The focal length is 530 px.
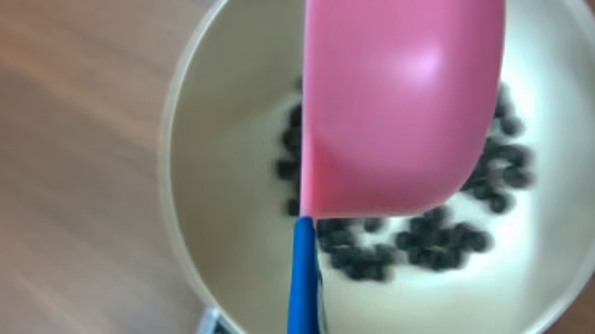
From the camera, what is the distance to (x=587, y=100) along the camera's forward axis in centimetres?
16.4

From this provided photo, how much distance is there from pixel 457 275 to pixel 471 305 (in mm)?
17

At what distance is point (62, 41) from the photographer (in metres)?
0.403

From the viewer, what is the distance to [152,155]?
357 millimetres

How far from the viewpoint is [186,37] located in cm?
35.0

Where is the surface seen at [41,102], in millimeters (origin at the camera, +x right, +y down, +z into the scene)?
(-198, -50, 410)

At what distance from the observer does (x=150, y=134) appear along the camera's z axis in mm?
358

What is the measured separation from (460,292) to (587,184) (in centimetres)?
7.3

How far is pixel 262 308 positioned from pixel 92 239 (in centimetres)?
21.0

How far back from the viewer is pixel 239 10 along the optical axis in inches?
8.59

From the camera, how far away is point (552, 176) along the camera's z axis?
203 mm

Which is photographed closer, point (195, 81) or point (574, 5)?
point (574, 5)

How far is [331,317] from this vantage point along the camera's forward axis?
22.6 centimetres

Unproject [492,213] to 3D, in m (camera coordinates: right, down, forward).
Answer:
(0.083, 0.020, 0.219)

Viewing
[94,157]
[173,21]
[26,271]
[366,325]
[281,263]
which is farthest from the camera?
[26,271]

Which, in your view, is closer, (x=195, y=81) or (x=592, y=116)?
(x=592, y=116)

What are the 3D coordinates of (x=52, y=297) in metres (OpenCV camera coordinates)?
(-0.184, 0.099, 0.393)

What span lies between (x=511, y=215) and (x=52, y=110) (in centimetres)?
34.1

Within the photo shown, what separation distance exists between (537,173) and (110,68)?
0.296 metres

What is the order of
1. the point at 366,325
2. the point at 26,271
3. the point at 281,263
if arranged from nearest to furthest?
1. the point at 366,325
2. the point at 281,263
3. the point at 26,271

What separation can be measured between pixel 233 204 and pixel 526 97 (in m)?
0.135

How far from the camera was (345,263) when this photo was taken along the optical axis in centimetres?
24.3

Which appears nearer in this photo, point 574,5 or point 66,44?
point 574,5
